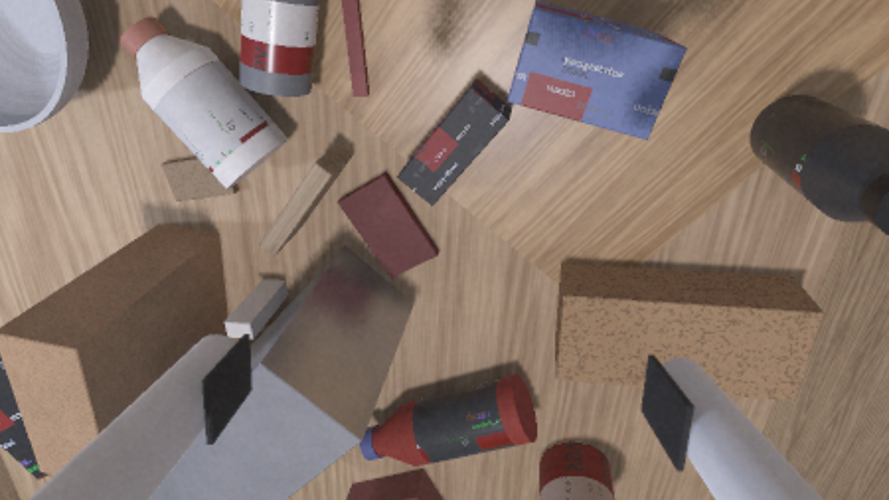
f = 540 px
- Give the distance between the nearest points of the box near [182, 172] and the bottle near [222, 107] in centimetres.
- About 1.1 cm.
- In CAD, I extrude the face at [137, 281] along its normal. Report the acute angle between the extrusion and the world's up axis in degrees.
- About 90 degrees.
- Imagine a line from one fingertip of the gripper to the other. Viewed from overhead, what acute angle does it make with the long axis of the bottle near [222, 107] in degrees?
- About 49 degrees.
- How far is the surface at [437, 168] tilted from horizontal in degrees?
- About 0 degrees.
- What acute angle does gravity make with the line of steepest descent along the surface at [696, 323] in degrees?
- About 90 degrees.
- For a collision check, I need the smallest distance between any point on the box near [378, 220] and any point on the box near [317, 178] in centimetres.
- About 1.2 cm.
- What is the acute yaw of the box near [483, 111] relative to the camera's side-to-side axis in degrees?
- About 51 degrees.
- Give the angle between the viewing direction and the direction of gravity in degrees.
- About 29 degrees.
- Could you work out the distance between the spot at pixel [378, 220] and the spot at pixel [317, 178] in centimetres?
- About 7.1 cm.
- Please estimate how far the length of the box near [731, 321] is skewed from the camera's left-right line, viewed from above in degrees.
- About 1 degree.
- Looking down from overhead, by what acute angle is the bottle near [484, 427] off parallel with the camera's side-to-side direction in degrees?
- About 25 degrees.
